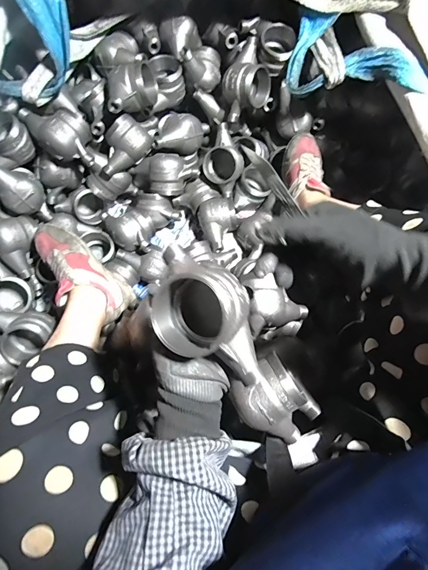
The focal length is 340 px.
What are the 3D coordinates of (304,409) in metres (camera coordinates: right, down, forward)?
(0.133, 0.183, 0.497)

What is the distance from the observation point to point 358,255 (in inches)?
10.98

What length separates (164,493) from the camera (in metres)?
0.29

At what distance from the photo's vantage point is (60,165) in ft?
2.34

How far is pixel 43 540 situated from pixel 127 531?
0.273 feet

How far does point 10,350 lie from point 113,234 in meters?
0.30

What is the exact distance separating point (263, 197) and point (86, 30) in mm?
526

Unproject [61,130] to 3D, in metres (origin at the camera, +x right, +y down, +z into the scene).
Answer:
(-0.290, -0.295, 0.645)

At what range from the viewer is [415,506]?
0.21 metres

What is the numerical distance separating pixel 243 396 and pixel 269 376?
0.136 feet

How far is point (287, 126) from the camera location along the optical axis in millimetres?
761

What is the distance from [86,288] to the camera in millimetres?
608

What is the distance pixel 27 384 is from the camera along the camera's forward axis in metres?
0.42

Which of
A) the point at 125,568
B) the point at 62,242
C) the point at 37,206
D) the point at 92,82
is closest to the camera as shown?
the point at 125,568

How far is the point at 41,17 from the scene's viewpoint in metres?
0.58

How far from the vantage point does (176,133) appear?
2.409ft

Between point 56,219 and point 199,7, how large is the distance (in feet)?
2.16

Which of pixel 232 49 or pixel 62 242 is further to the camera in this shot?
pixel 232 49

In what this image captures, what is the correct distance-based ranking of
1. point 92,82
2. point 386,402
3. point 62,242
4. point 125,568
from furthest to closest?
point 92,82
point 62,242
point 386,402
point 125,568

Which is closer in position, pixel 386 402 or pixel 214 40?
pixel 386 402

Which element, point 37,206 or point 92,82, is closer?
point 37,206

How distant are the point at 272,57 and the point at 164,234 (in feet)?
1.46

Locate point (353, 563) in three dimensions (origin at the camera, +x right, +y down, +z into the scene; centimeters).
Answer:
(8.3, 16.7, 20.2)
